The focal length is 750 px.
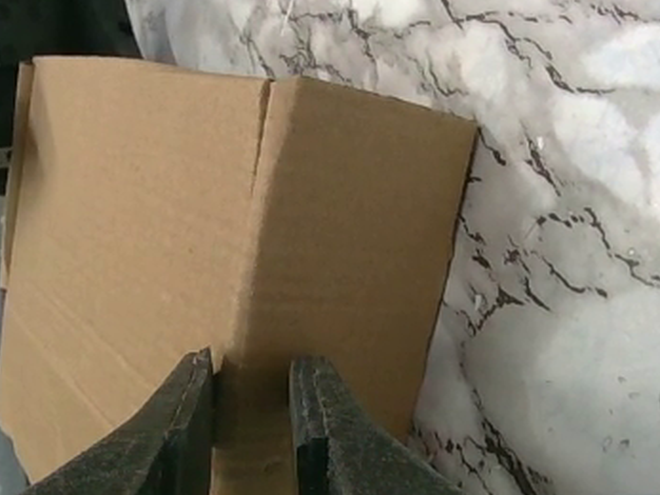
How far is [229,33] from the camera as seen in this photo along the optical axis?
0.29 metres

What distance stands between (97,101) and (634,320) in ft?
0.50

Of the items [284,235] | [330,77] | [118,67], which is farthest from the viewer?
[330,77]

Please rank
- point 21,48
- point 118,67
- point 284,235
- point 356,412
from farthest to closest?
point 21,48 > point 118,67 > point 284,235 > point 356,412

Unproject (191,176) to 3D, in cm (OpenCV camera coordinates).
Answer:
(-3.0, -1.5, 16.1)

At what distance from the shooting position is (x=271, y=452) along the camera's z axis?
5.95 inches

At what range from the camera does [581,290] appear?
0.14m

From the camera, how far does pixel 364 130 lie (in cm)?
14.7

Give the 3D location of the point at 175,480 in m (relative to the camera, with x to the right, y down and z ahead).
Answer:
(-0.017, 0.026, 0.083)

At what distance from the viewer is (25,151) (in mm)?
269

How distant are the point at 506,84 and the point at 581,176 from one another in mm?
30

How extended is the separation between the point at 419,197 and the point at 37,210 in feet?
0.49

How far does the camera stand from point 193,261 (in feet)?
0.52

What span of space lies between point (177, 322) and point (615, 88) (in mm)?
99

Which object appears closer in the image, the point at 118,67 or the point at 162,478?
the point at 162,478

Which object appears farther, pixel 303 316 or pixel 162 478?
pixel 303 316

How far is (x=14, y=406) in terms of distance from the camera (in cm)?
26.3

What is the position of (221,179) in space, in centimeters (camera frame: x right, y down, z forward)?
(-2.2, -1.3, 15.1)

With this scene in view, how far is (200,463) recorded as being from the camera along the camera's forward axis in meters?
0.10

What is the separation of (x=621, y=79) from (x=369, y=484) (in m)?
0.09

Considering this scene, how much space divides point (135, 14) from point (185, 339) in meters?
0.31

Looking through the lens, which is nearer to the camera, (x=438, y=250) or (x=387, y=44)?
(x=438, y=250)

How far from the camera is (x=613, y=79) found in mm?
139
